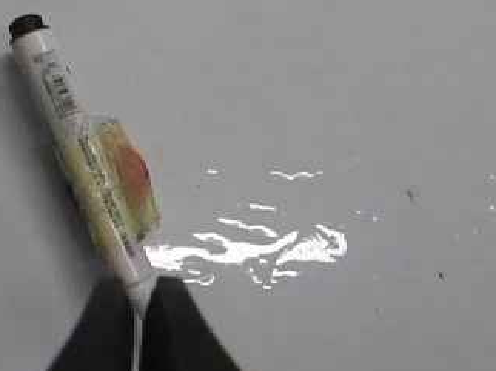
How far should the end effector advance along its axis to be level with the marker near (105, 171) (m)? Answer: about 0.150 m
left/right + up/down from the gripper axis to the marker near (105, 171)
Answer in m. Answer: 0.010 m left, then 0.042 m down
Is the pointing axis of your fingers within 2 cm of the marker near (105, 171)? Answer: no
